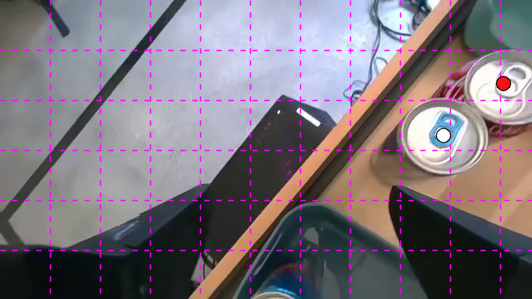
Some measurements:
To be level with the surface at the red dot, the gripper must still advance 9.4cm.
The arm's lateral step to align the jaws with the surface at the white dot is 10.6cm to the right.
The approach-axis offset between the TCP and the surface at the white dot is 7.5cm.
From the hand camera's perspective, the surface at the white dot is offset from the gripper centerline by 0.5cm up.
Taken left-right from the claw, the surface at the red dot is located 15.3cm to the right.
